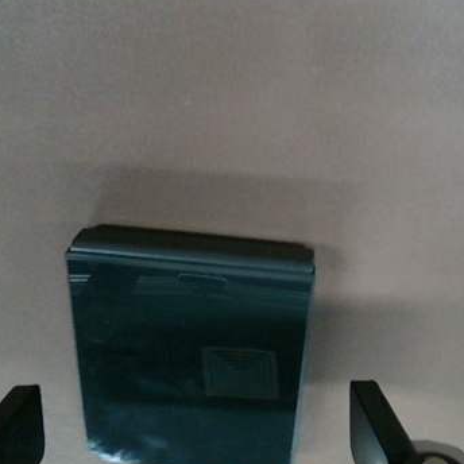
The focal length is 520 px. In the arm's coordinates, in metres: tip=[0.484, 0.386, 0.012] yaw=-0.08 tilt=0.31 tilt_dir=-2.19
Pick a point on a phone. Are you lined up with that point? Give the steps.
Phone: at (193, 347)
Going straight down, the gripper lands at: (196, 391)
Offset right in the image ≈ 0.000 m
Offset up in the image ≈ 0.021 m
Image right, in the arm's axes = (cos(yaw), sin(yaw)) = (cos(-0.08), sin(-0.08)) = (0.997, -0.080)
Image up, in the arm's axes = (-sin(yaw), cos(yaw)) = (0.080, 0.997)
Move = offset right · image right + offset up · image up = 0.000 · (0.997, -0.080) + 0.021 · (0.080, 0.997) = (0.002, 0.021) m
Target = tip + move = (0.484, 0.386) + (0.002, 0.021) = (0.486, 0.407) m
Distance to move = √(0.002² + 0.021²) = 0.021 m
Lined up (within 0.02 m)? 0.021 ≥ 0.02, so no
